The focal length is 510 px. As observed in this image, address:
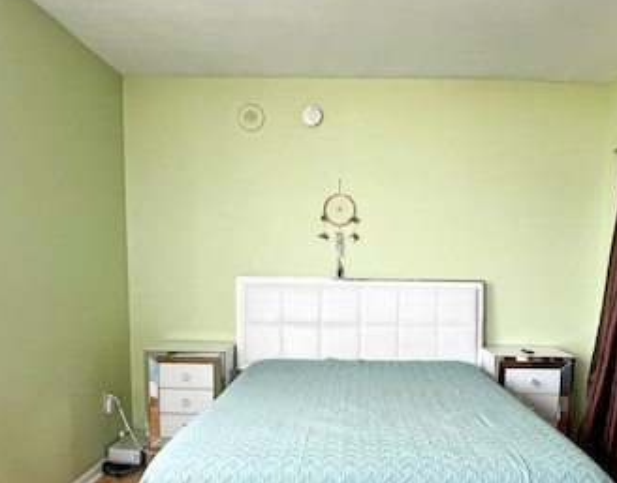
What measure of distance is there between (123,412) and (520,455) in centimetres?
272

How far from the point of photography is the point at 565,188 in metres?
3.44

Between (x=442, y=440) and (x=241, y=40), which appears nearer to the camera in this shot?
(x=442, y=440)

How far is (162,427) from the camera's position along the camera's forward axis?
2954 millimetres

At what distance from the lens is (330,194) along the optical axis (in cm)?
349

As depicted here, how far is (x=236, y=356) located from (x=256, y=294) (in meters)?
0.44

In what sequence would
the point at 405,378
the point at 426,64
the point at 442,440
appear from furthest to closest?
the point at 426,64 → the point at 405,378 → the point at 442,440

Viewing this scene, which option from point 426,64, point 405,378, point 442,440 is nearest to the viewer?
point 442,440

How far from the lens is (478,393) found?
2.35 m

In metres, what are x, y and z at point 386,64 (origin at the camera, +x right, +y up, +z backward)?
(0.47, 1.01, -3.24)

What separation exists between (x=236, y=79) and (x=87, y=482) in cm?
265

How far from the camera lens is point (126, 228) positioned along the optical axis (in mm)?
3538

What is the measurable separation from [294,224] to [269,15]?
1269mm

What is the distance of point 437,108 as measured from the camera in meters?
3.50

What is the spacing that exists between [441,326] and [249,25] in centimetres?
206

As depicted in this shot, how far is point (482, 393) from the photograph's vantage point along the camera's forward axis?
235 centimetres

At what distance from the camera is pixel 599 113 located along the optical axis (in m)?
3.47

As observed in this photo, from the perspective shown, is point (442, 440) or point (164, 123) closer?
point (442, 440)

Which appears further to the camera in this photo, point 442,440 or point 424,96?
point 424,96

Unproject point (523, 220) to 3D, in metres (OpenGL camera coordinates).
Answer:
(1.44, 0.11, -3.43)

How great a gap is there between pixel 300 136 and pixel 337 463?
2.44 meters

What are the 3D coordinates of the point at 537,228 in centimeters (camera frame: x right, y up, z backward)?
(153, 6, -342)

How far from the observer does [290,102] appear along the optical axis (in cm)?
353
